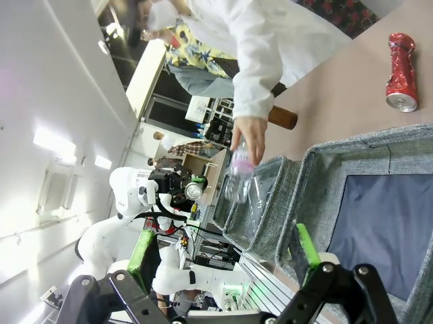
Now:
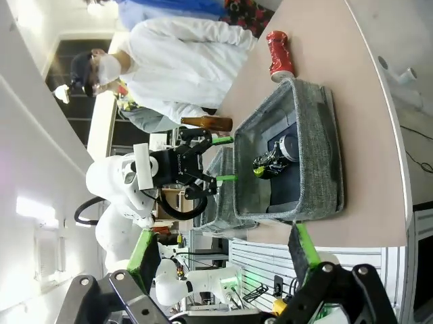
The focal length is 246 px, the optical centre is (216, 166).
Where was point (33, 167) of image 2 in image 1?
[63, 100]
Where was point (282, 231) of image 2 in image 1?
hidden
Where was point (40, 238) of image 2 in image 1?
[53, 172]
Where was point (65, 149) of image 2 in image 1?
[103, 87]
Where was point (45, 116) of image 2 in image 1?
[88, 50]
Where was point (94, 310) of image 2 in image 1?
on the gripper
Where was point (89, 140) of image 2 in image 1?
[131, 83]
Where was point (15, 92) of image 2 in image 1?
[60, 20]
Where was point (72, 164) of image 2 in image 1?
[106, 104]
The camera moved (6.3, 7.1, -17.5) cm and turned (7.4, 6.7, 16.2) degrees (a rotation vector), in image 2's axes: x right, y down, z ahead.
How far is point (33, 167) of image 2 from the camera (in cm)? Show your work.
In image 1: (63, 100)
Lens distortion: too large to triangulate
Depth by eye ≈ 227.1 cm
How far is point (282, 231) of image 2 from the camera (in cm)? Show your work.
In image 1: hidden, so can't triangulate
Depth by eye ≈ 51.9 cm
